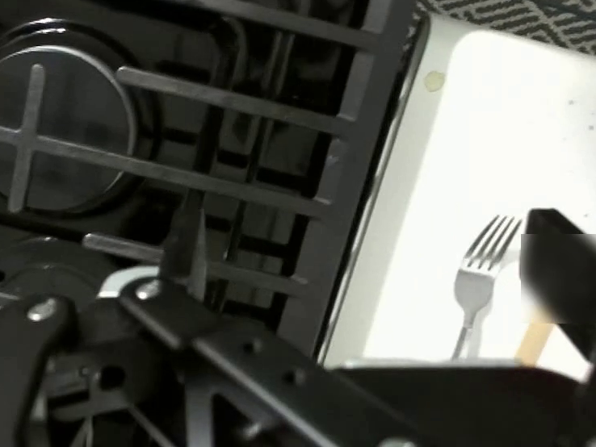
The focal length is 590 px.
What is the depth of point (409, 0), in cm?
32.9
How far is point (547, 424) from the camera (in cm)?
8.3
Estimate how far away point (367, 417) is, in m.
0.074
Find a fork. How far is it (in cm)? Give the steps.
Location: (484, 256)
Edges: (456, 277), (492, 291)
Apparent span = √((492 − 456)² + (291 − 277)²) = 39 px
True span ≈ 2.6 cm
Depth = focal length × true span ÷ apparent span = 590 × 2.6 ÷ 39 = 39.3 cm
